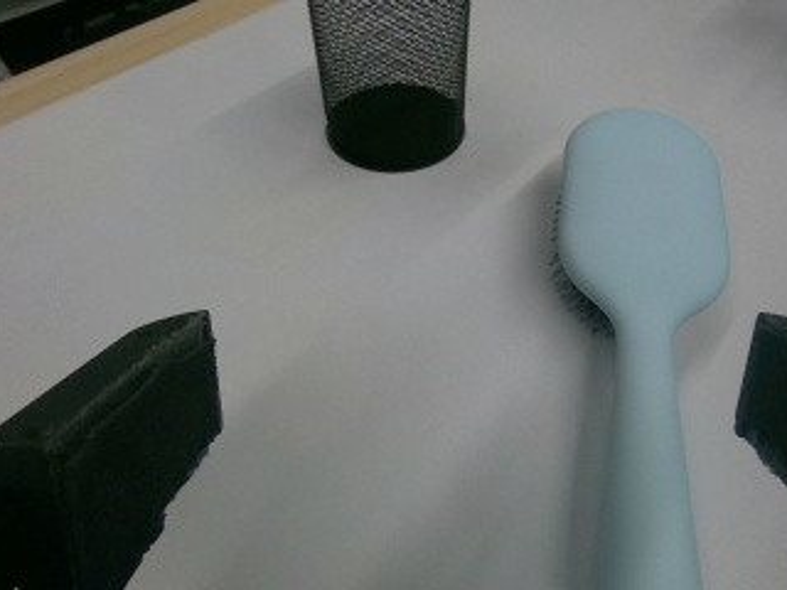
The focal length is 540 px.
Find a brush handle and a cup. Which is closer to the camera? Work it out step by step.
Brush handle: pixel (650, 561), depth ~ 15.8 cm
Cup: pixel (389, 43), depth ~ 24.2 cm
Compare the depths: 15.8 < 24.2
Answer: brush handle
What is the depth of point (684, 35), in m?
0.404
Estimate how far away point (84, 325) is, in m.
0.235
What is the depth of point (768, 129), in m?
0.333
